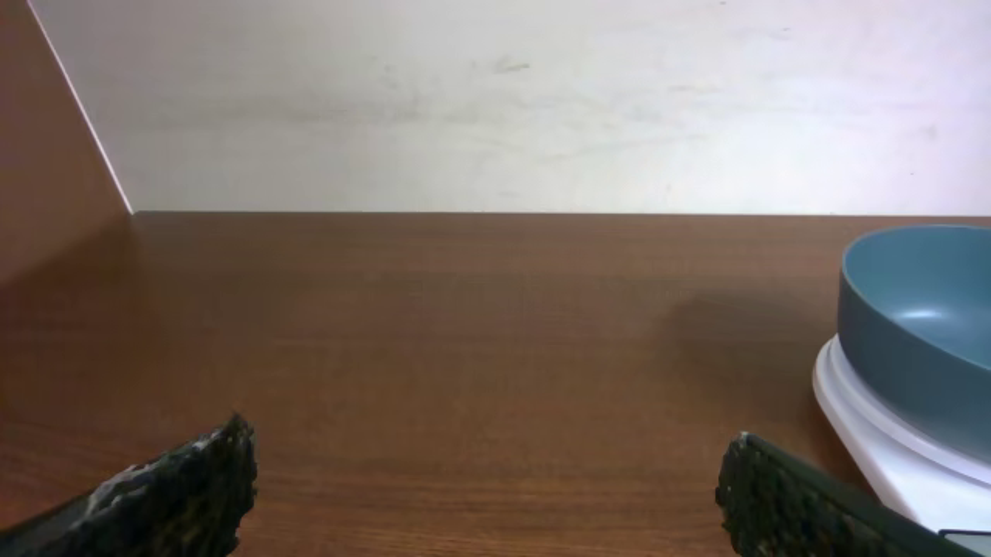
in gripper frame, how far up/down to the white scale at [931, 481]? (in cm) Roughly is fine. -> 13 down
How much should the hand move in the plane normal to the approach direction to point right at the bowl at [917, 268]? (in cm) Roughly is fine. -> 28 right, then 7 down
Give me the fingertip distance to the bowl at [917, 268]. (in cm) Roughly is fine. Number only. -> 36
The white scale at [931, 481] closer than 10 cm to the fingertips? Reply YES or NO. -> NO
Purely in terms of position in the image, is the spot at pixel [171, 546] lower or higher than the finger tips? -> lower
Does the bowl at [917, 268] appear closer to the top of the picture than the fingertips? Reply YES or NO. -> YES
